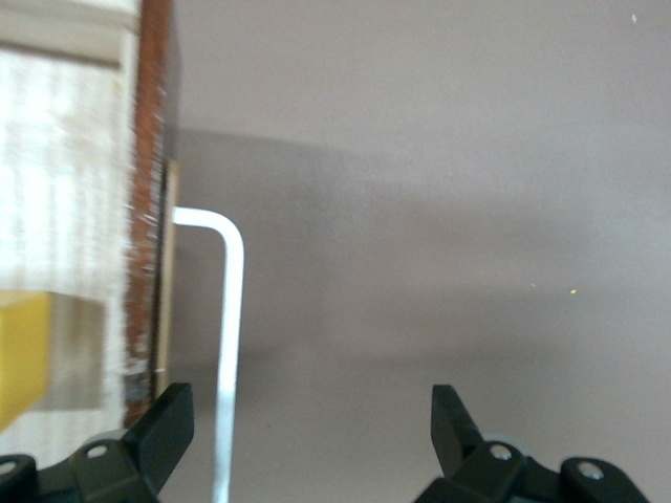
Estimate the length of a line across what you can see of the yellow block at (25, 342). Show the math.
Actual size ~ 6.1 cm
Edges: (25, 291), (25, 411)
Size in the image = 411 - 291 = 120 px
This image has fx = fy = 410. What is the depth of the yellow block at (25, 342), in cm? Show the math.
Depth = focal length * actual size / size in the image = 410 * 6.1 / 120 = 20.8 cm
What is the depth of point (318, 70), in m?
0.329
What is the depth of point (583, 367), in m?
0.402
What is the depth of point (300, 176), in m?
0.328
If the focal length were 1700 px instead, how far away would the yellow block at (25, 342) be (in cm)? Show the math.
Depth = focal length * actual size / size in the image = 1700 * 6.1 / 120 = 86.4 cm
